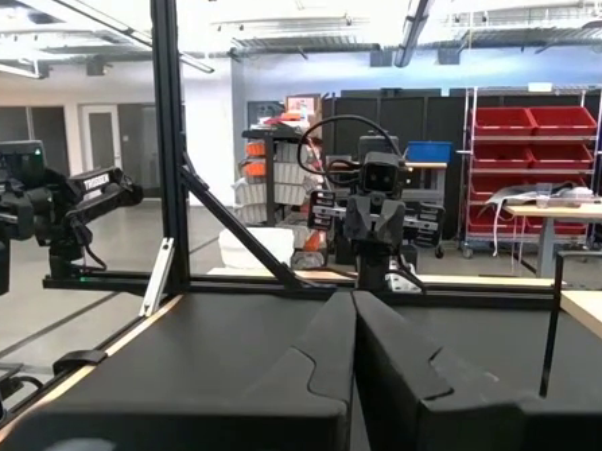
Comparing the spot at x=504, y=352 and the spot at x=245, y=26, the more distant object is the spot at x=245, y=26.
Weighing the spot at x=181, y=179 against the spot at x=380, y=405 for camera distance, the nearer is the spot at x=380, y=405.
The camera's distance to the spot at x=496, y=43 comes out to 17 ft.
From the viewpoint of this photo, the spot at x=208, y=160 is 18 ft away.
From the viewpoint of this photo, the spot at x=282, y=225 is 10 ft away.
